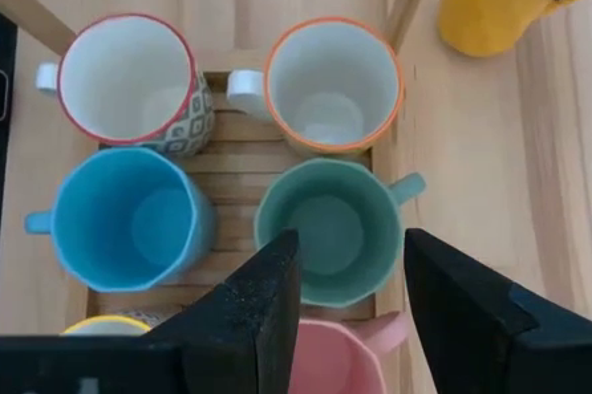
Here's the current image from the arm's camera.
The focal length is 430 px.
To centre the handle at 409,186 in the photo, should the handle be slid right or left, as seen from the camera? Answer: left
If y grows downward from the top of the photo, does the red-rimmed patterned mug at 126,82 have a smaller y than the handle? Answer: yes
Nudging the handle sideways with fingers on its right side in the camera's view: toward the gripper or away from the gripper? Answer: toward the gripper
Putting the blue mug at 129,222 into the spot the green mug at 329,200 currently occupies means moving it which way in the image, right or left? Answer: right
